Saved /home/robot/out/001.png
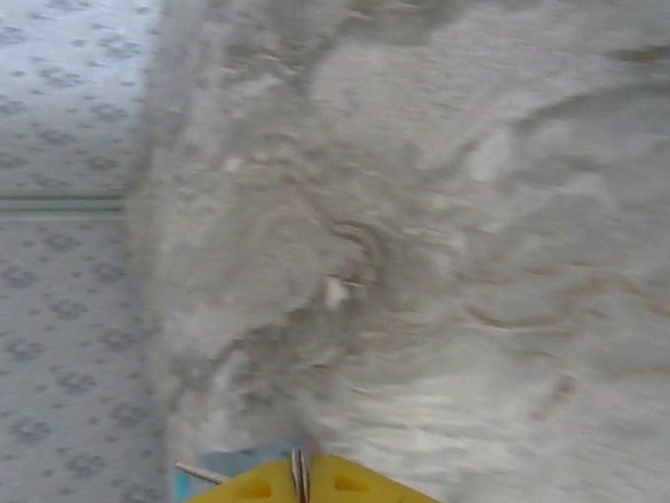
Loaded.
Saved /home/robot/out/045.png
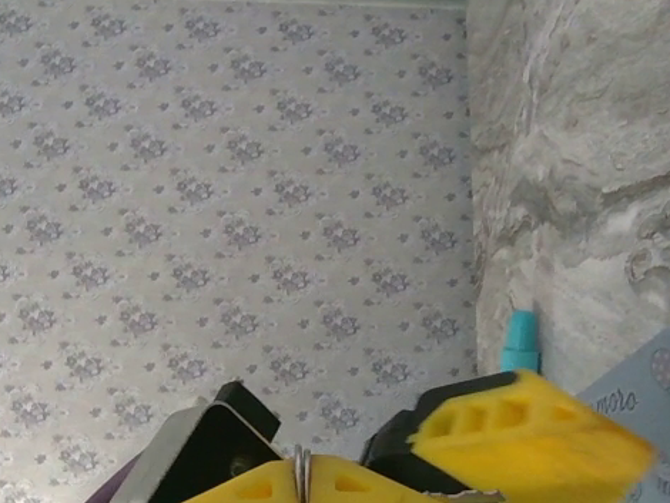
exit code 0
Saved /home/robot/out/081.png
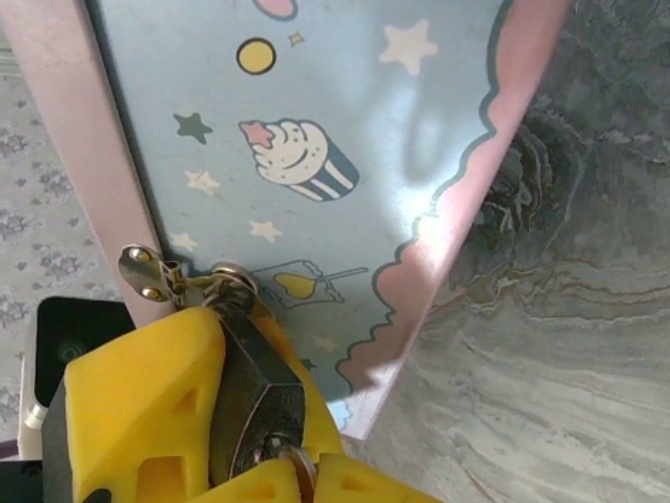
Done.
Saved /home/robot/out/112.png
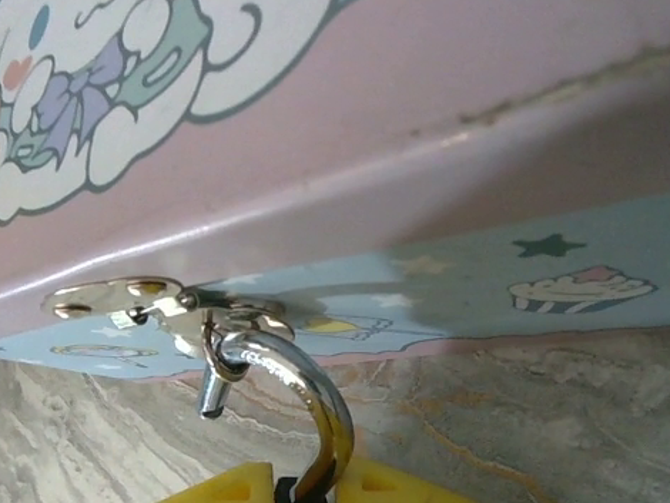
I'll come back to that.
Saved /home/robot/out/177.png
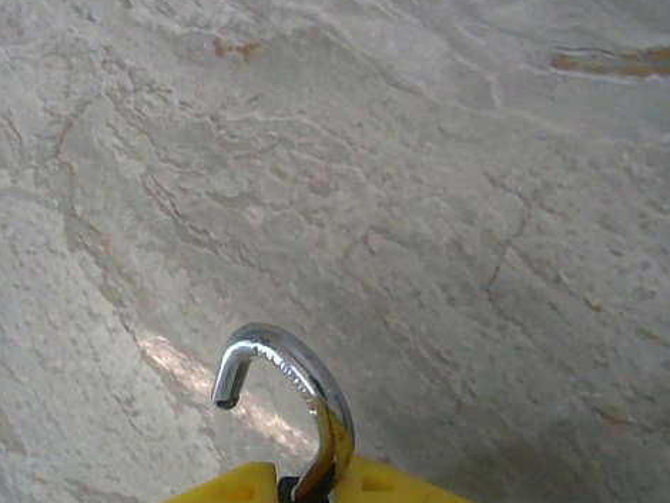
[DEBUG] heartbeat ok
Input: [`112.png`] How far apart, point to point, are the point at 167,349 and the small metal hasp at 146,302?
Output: The vector from the point at 167,349 to the small metal hasp at 146,302 has a length of 42 millimetres.
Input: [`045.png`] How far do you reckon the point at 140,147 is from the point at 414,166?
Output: Measured point to point, the point at 140,147 and the point at 414,166 are 366 millimetres apart.
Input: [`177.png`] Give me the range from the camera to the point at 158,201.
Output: Measured from the camera, the point at 158,201 is 134 millimetres away.
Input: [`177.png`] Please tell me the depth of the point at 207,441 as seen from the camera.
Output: In camera coordinates, the point at 207,441 has a depth of 126 millimetres.
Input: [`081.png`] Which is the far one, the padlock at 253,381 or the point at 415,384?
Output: Comparing the point at 415,384 and the padlock at 253,381, the more distant object is the point at 415,384.
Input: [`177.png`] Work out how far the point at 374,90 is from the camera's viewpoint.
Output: Along the camera's viewing axis, the point at 374,90 is 121 millimetres out.
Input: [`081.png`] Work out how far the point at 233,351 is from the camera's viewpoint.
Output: From the lens, the point at 233,351 is about 104 millimetres away.
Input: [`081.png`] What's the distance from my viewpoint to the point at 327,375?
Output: The point at 327,375 appears at a camera distance of 130 millimetres.
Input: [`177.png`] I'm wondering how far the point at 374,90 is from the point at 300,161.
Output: The distance of the point at 300,161 from the point at 374,90 is about 22 millimetres.
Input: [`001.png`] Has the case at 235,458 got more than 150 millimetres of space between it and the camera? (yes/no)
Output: yes
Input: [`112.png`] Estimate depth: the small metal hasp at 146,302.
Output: By my estimate, the small metal hasp at 146,302 is 70 millimetres from the camera.
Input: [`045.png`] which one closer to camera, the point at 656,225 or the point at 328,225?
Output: Weighing the point at 656,225 against the point at 328,225 for camera distance, the nearer is the point at 656,225.
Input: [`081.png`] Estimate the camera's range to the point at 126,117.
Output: The camera sees the point at 126,117 at a depth of 88 millimetres.
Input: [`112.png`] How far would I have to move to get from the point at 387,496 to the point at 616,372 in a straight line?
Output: Straight-line distance, the point at 387,496 to the point at 616,372: 45 millimetres.
